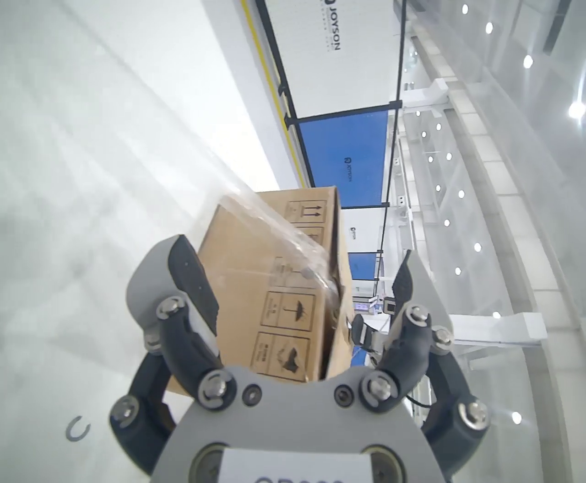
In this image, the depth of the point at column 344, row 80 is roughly 1.98 m.
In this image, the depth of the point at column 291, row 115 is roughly 2.38 m.
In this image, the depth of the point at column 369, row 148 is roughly 2.52 m.
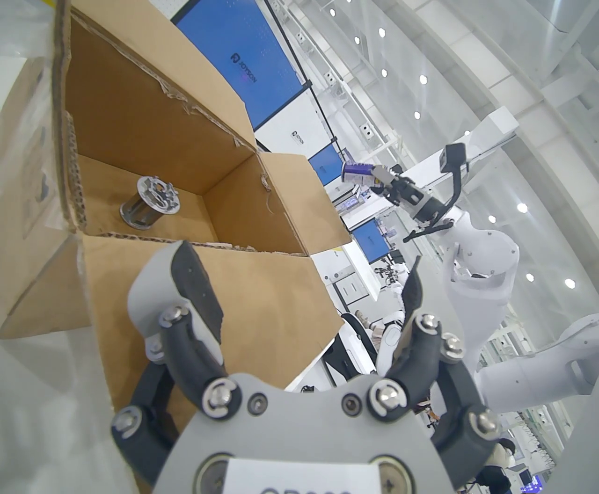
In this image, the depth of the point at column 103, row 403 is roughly 0.19 m.
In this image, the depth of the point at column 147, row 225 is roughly 0.30 m.
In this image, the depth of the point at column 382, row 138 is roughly 5.90 m.
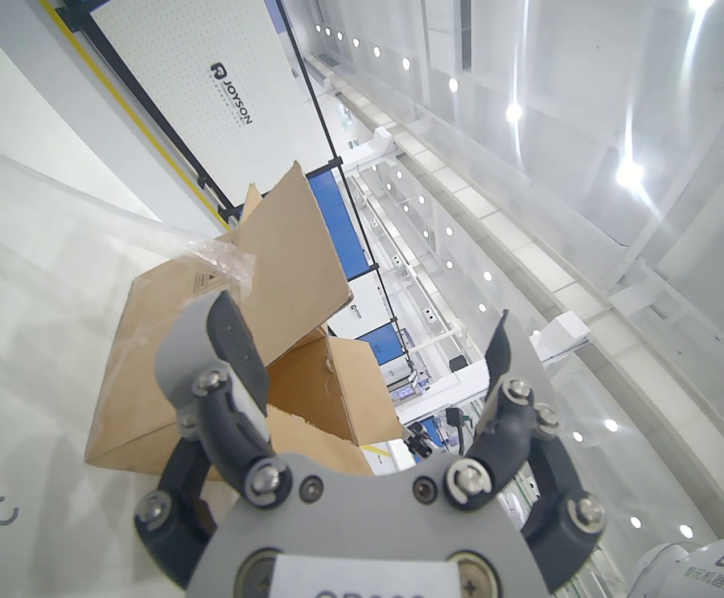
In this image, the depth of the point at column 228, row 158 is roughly 2.14 m.
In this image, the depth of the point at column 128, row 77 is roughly 1.58 m.
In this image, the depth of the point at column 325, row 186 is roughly 2.55 m.
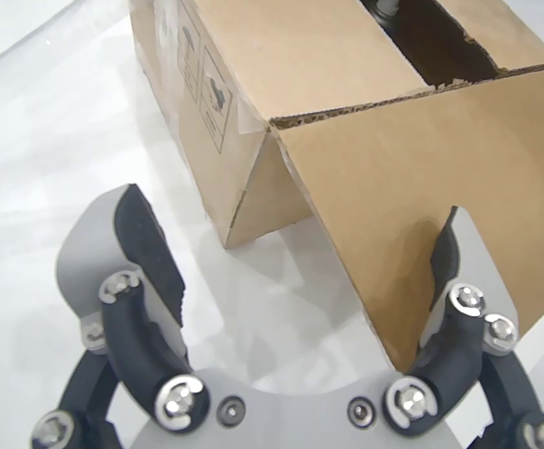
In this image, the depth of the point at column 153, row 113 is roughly 0.30 m.
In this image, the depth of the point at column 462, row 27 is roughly 0.20 m.
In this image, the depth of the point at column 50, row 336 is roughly 0.22 m.
